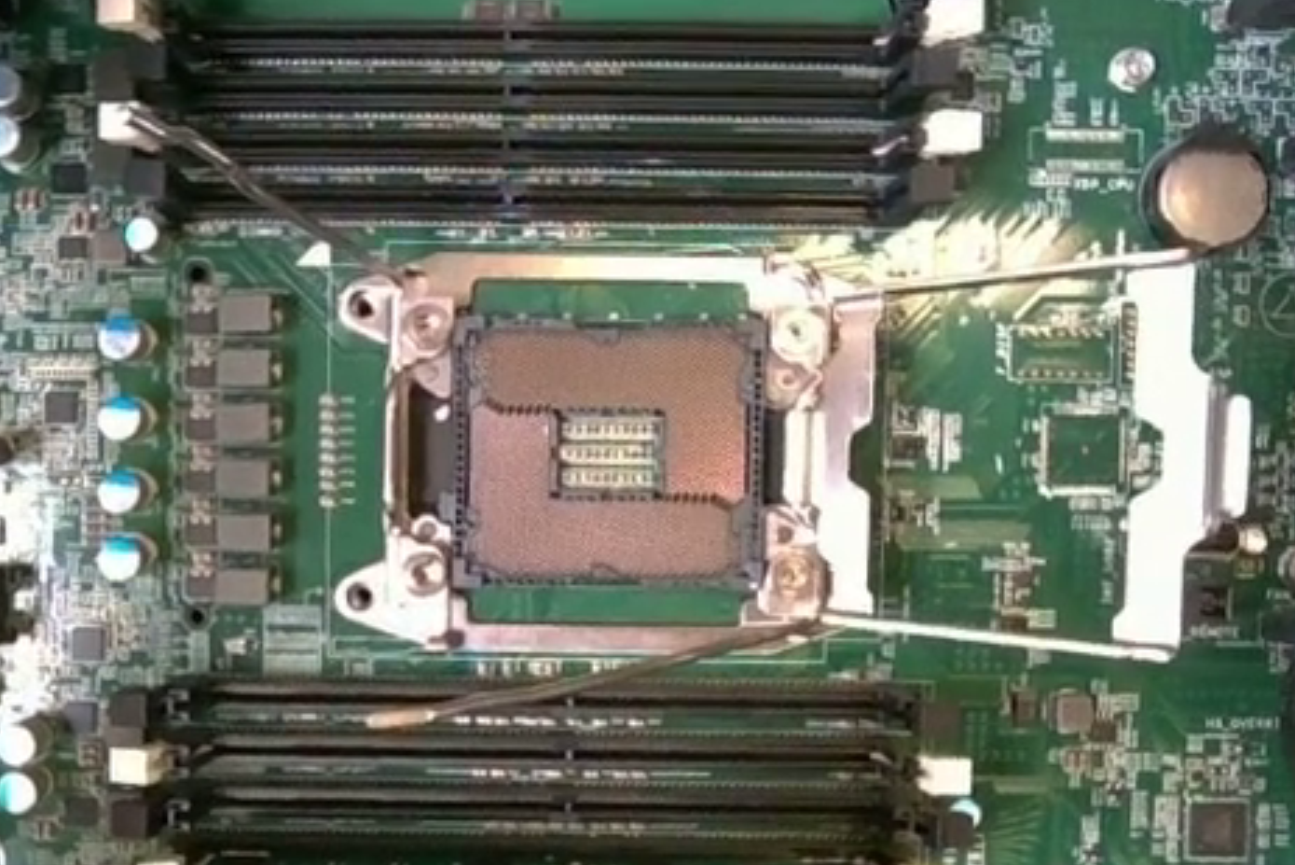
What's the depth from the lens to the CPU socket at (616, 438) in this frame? roughly 0.212 m
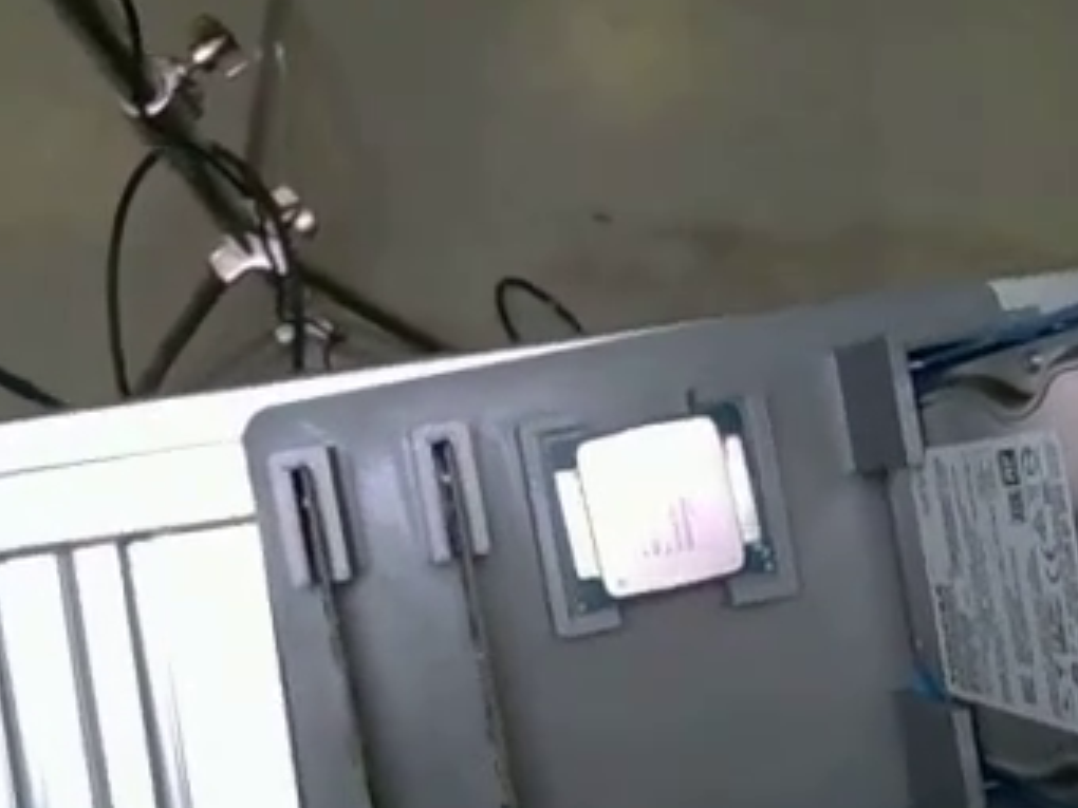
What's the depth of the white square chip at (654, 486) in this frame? roughly 0.323 m
